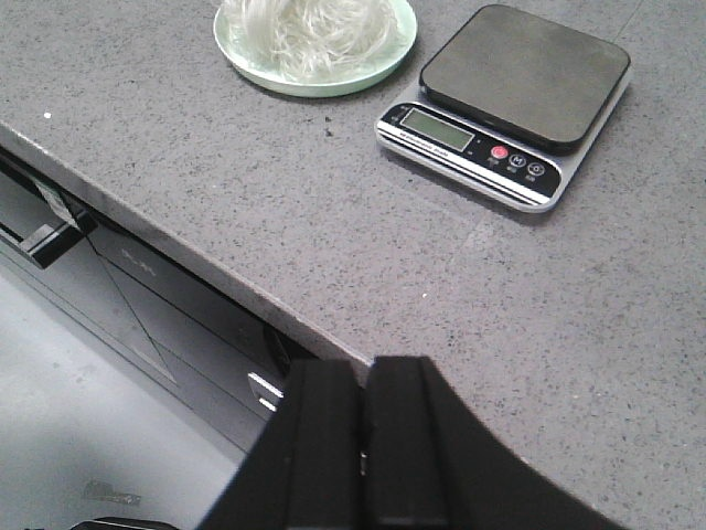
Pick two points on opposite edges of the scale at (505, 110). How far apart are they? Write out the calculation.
Physical span ~ 14.1 cm
Edges: (429, 60), (592, 142)
Apparent span = sqrt((592 - 429)**2 + (142 - 60)**2) = 182 px
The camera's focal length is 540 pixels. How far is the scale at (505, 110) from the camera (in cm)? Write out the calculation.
Depth = focal length * physical span / apparent span = 540 * 14.1 / 182 = 41.8 cm
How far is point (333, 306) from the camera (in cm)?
35.0
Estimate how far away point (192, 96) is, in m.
0.466
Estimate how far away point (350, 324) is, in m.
0.343
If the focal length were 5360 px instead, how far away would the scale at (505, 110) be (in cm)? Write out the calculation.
Depth = focal length * physical span / apparent span = 5360 * 14.1 / 182 = 415.3 cm
